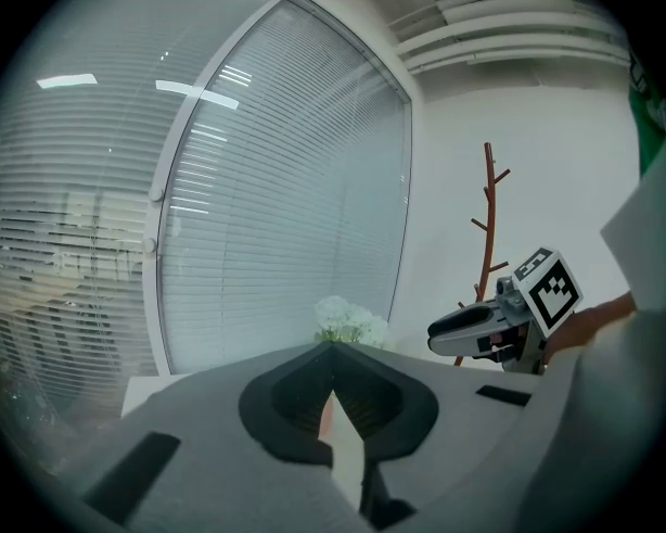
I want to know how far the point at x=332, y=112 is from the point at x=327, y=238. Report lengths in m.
Around 0.504 metres, point to point.
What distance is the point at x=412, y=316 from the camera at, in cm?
93.8 centimetres or so.
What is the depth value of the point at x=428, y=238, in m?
I'd estimate 0.894 metres.
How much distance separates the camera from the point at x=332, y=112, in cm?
Estimated at 48.9 centimetres.
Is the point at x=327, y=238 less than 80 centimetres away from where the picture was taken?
Yes.
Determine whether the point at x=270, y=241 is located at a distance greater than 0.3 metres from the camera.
Yes.
